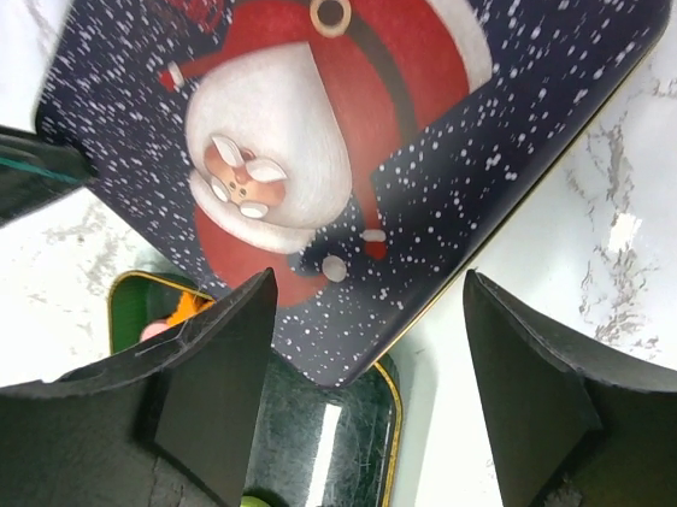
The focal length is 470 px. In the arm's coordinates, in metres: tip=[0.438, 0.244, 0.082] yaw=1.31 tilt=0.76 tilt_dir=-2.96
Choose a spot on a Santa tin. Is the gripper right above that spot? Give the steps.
Santa tin: at (355, 40)
Spot straight below the gripper: (372, 281)
Gap right in the image ≈ -0.002 m
Gap up in the image ≈ 0.074 m
Image right, in the arm's axes = (cos(yaw), sin(yaw)) = (cos(1.31), sin(1.31)) = (0.258, 0.966)
Image up, in the arm's axes = (-sin(yaw), cos(yaw)) = (-0.966, 0.258)
Move = gap right × image right + gap up × image up = -0.002 × (0.258, 0.966) + 0.074 × (-0.966, 0.258) = (-0.072, 0.017) m
Target = tip + move = (0.438, 0.244) + (-0.072, 0.017) = (0.366, 0.261) m
Distance to move = √((-0.072)² + 0.017²) = 0.074 m
Lined up (within 0.02 m)? 0.074 ≥ 0.02, so no
